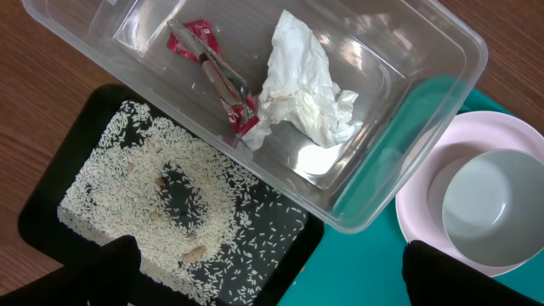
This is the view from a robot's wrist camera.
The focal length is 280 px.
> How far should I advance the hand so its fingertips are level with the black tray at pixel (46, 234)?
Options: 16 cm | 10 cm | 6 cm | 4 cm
16 cm
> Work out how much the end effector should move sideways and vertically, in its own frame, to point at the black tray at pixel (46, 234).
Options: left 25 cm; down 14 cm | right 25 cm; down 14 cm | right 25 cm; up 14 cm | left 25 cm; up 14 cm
left 25 cm; down 14 cm
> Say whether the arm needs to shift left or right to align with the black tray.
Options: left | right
left
